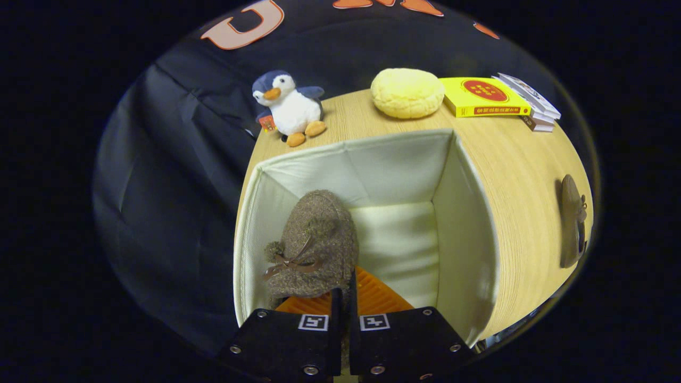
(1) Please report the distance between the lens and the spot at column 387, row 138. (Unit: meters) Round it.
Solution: Maybe 0.13 meters.
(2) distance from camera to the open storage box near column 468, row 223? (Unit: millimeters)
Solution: That's 119 millimeters.
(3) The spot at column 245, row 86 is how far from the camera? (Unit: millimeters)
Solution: That's 483 millimeters.
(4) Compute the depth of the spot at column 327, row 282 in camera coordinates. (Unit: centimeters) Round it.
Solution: 10 centimeters, roughly.
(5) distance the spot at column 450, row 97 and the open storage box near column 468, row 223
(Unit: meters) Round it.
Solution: Roughly 0.38 meters in a straight line.
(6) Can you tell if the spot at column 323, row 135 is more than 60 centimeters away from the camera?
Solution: No
